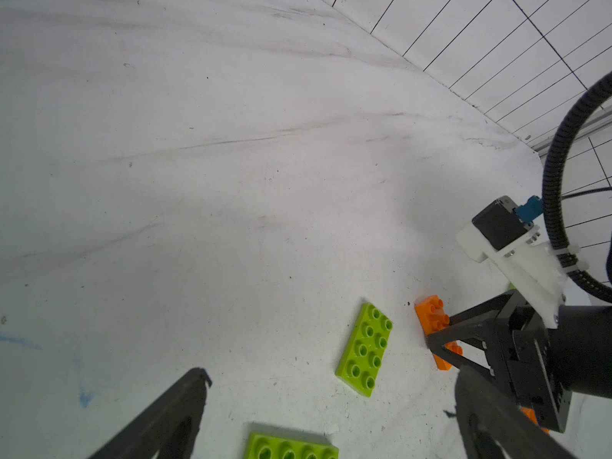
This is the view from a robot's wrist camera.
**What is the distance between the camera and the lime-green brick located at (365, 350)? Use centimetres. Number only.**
21.0

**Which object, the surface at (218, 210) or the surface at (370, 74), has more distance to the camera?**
surface at (370, 74)

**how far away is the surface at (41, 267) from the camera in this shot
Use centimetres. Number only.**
14.5

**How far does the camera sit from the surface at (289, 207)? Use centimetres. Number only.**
23.2

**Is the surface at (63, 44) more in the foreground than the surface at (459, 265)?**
Yep.

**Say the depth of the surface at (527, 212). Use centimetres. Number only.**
18.1

